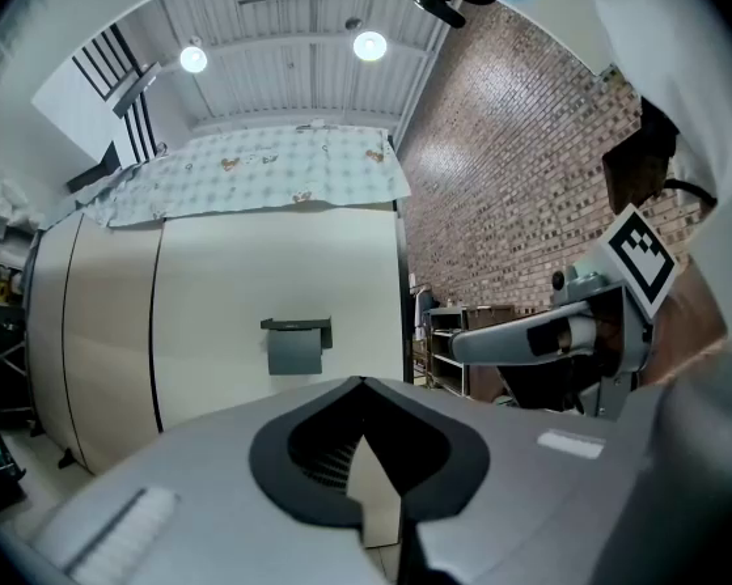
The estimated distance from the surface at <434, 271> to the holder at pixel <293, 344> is 314 cm.
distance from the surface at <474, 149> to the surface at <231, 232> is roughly 285 cm
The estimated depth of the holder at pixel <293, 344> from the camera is 45 cm.
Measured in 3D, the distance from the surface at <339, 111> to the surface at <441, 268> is 439 cm.
